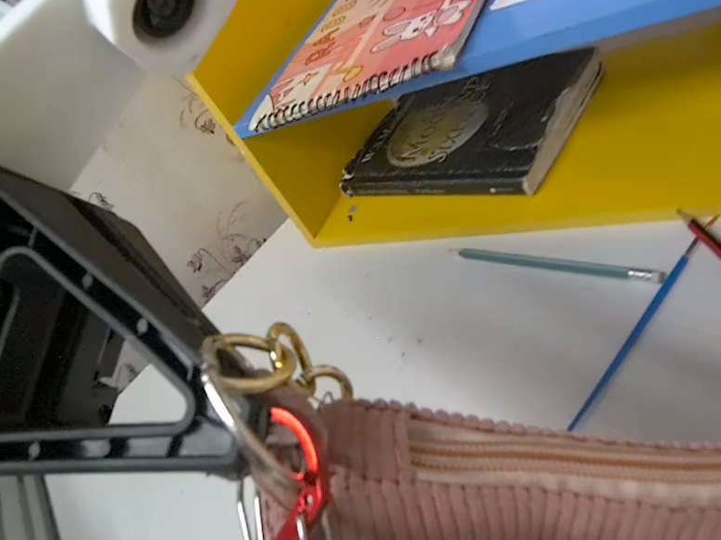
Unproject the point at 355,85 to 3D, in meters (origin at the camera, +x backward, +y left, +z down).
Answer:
(-0.434, 0.003, -0.119)

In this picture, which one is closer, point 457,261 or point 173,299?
point 173,299

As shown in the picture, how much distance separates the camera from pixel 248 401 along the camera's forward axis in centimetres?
12.8

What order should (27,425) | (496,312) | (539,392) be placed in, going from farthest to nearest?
(496,312) → (539,392) → (27,425)

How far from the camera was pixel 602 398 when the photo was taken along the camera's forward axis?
0.349 m

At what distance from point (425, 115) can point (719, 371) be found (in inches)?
14.62

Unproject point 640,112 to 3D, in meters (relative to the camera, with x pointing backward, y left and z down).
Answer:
(-0.479, -0.212, -0.111)

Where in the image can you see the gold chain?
(279, 352)

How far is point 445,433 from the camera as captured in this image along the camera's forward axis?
0.141 meters

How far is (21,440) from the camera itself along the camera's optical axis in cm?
13.5

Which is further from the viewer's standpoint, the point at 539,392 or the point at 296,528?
the point at 539,392

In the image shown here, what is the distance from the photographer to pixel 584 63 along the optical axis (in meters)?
0.523

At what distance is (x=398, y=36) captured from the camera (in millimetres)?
452

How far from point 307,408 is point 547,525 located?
0.187ft

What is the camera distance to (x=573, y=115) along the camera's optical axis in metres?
0.513

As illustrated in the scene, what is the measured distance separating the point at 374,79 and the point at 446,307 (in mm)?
162

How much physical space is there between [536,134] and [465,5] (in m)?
0.121

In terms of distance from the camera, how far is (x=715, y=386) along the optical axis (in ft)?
1.052
